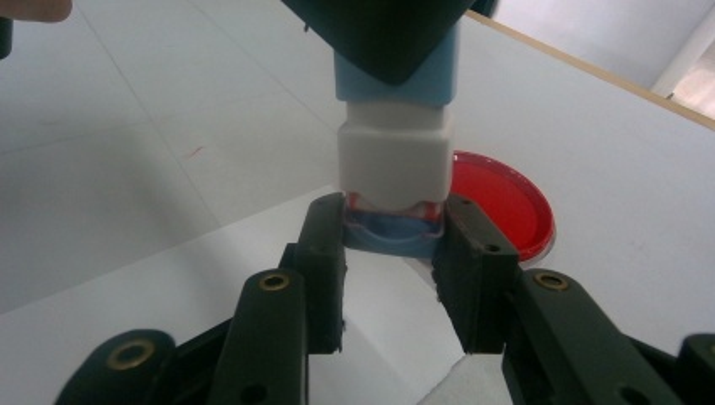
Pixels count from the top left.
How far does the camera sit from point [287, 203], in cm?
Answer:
18.2
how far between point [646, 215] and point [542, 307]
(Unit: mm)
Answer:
211
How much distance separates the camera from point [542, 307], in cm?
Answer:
6.1
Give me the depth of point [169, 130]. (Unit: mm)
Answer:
210
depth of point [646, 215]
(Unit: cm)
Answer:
21.6
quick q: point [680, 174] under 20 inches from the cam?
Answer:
Yes
